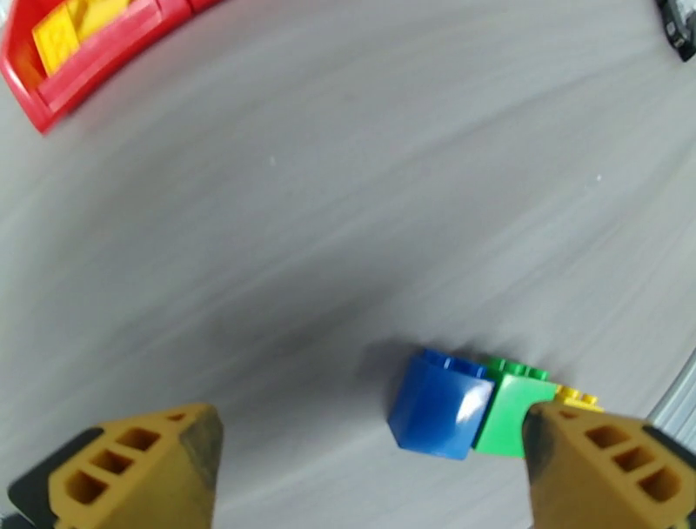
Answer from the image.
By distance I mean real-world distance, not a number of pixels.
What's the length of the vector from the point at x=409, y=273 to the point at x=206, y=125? 133 mm.
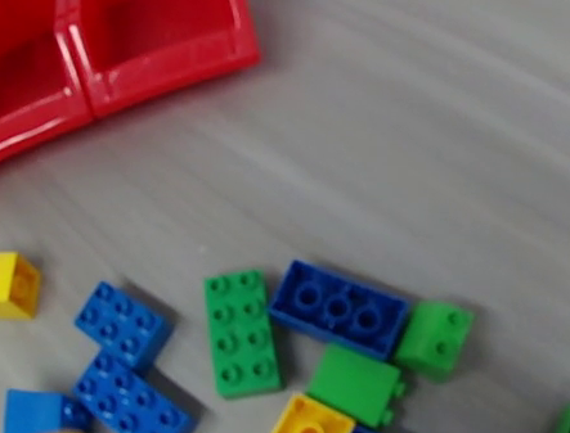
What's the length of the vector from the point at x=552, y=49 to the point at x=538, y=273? 193 mm.
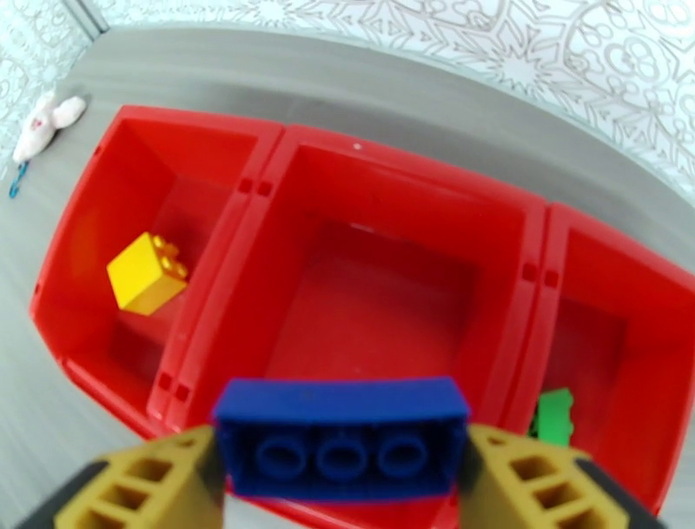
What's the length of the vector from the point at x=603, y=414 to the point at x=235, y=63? 397 mm.
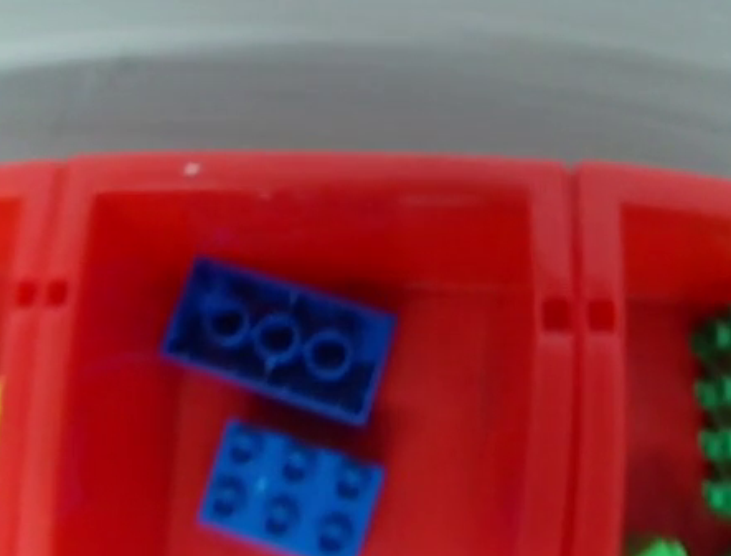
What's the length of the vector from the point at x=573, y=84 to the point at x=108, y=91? 177 mm.
